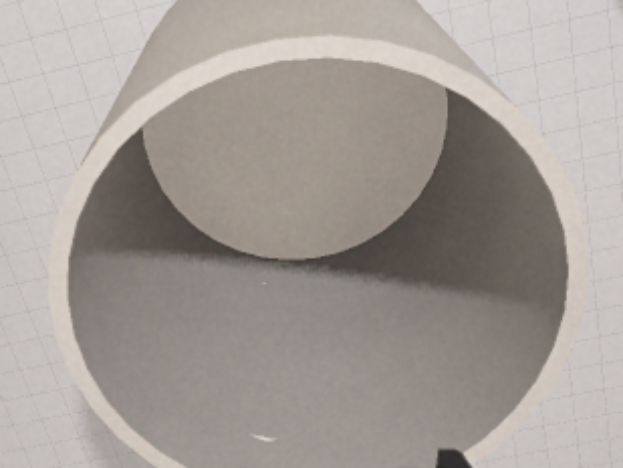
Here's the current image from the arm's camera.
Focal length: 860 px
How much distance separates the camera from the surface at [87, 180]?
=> 12.4 centimeters or so.
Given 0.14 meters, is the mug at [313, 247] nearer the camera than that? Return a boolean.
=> false
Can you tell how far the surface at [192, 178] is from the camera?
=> It's about 22.3 centimeters away.
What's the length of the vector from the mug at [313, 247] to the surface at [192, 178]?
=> Just about 3.8 centimeters.
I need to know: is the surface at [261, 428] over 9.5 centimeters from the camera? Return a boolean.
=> true
